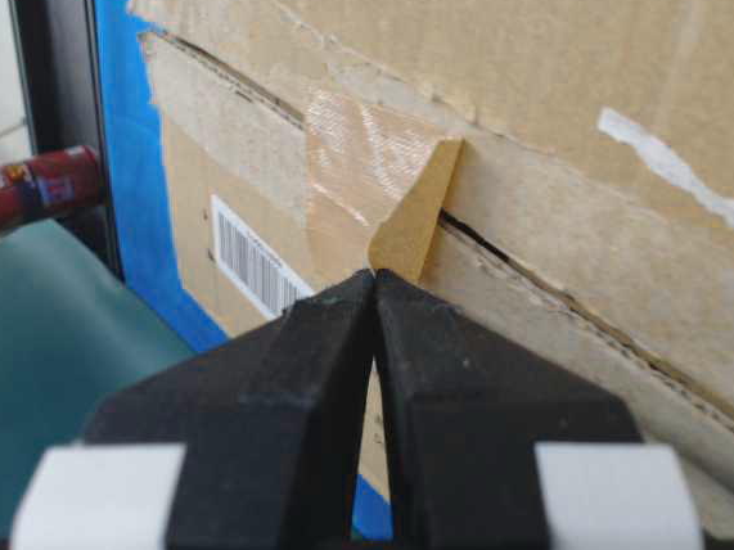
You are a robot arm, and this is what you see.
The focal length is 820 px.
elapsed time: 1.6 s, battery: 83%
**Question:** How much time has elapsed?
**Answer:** 1.6 s

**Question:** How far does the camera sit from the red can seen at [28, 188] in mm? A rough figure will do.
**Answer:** 595mm

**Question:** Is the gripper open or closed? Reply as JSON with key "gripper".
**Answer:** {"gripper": "closed"}

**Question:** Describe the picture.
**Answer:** A black gripper with white patches points at taped cardboard with a barcode label, with a blue surface, a dark green area and a red cylindrical object to the left.

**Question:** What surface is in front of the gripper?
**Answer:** Brown cardboard

